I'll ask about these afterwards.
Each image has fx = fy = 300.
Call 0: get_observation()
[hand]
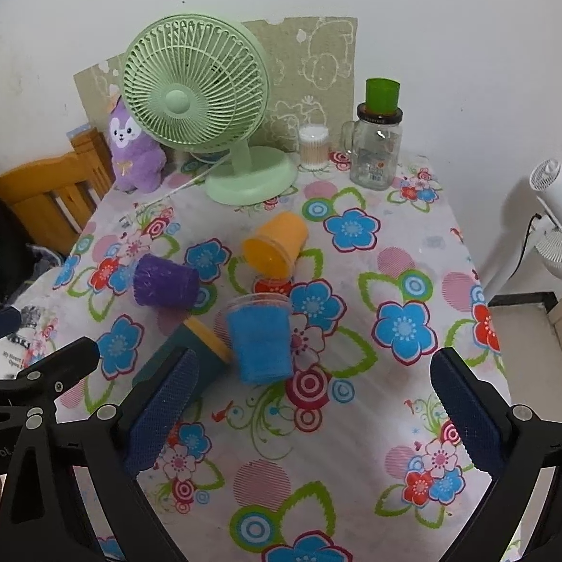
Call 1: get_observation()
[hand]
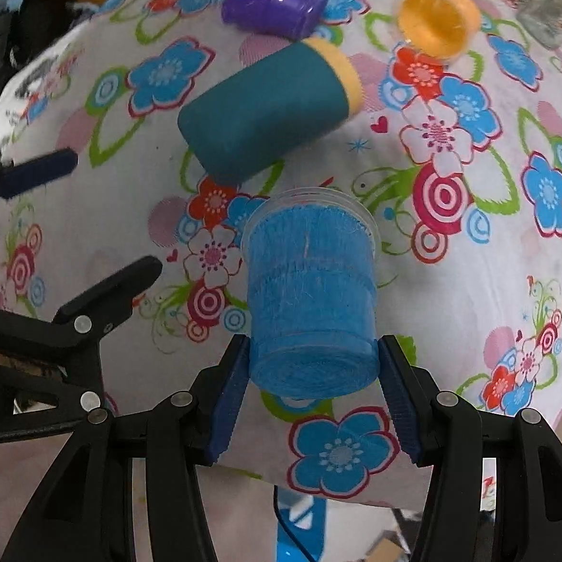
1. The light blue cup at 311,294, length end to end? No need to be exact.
100 mm.
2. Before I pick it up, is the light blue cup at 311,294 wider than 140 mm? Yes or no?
No.
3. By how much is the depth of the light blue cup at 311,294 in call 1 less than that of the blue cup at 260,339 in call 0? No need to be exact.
175 mm.
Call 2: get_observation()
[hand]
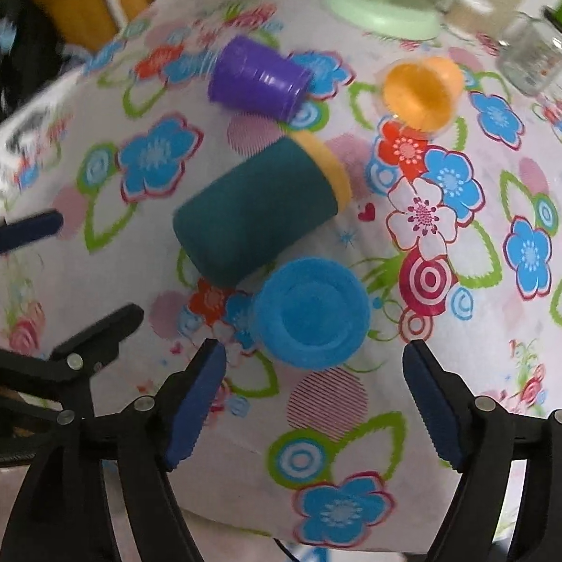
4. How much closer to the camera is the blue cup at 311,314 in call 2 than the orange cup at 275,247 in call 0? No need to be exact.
198 mm.
